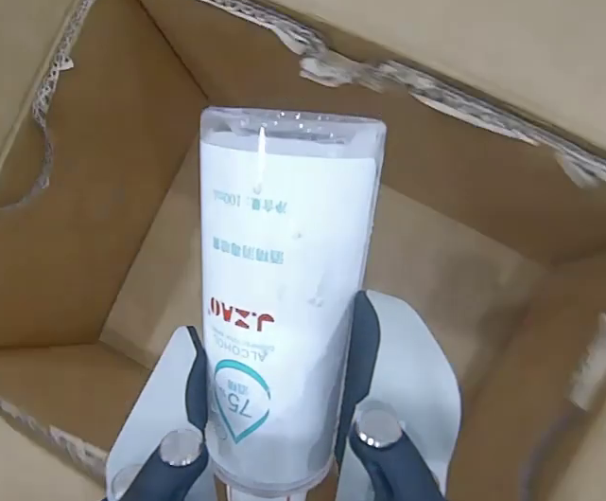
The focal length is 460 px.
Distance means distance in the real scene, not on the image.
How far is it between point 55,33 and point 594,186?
26.9 cm

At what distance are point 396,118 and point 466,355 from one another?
0.605 feet

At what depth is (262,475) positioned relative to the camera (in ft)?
0.363

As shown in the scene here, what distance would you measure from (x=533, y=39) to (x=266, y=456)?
0.641 ft

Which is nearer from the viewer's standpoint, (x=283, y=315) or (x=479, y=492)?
(x=283, y=315)

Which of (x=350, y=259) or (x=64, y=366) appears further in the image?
(x=64, y=366)

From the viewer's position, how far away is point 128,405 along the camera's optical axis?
28.8cm

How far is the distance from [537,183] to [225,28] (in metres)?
0.175

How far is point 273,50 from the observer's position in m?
0.242

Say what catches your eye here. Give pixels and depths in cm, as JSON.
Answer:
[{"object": "white alcohol bottle", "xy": [288, 217], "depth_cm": 9.0}, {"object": "box floor", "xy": [458, 257], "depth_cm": 34.1}]

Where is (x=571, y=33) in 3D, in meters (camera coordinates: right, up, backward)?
(0.110, 0.088, -0.195)

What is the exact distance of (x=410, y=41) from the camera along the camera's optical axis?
208mm

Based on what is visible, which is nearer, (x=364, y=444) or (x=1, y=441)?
(x=364, y=444)

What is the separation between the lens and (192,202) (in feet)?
1.249

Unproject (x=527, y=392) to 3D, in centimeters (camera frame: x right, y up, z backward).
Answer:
(12.0, -7.8, -23.9)

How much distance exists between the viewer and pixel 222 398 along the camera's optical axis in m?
0.108

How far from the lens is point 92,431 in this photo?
0.781 ft

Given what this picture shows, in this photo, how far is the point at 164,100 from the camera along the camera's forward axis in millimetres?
338
